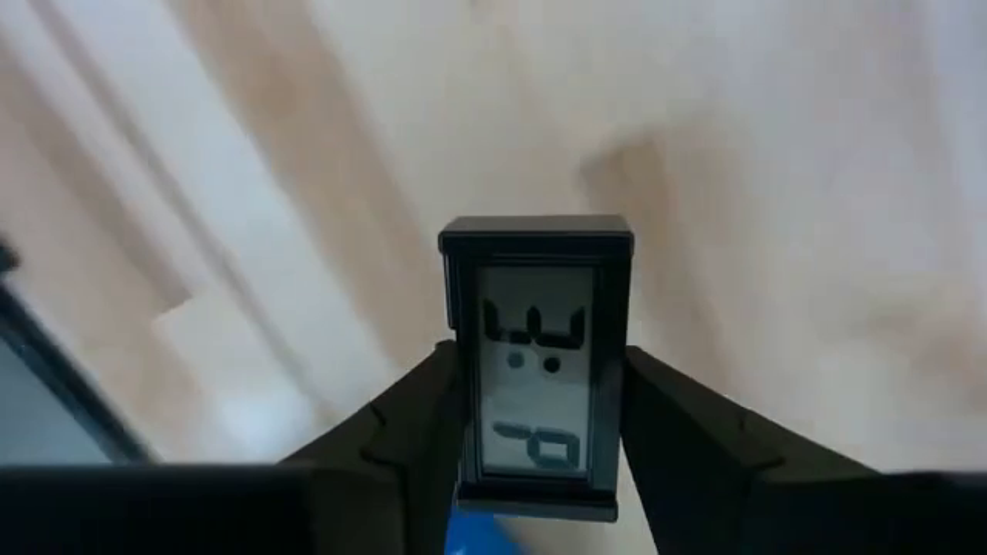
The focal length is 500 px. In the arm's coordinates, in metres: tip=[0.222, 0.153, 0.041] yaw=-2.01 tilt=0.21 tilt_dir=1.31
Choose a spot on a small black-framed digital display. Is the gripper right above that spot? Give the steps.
Small black-framed digital display: at (537, 363)
Spot straight below the gripper: (542, 364)
Offset right in the image ≈ 0.000 m
Offset up in the image ≈ 0.007 m
Image right, in the arm's axes = (cos(yaw), sin(yaw)) = (cos(-2.01), sin(-2.01)) = (-0.425, -0.905)
Image up, in the arm's axes = (-sin(yaw), cos(yaw)) = (0.905, -0.425)
Move = offset right × image right + offset up × image up = 0.000 × (-0.425, -0.905) + 0.007 × (0.905, -0.425) = (0.006, -0.003) m
Goal = tip + move = (0.222, 0.153) + (0.006, -0.003) = (0.228, 0.150) m
Length of the move = √(0.006² + (-0.003)²) = 0.007 m
Lined up (within 0.02 m)? 0.007 < 0.02, so yes
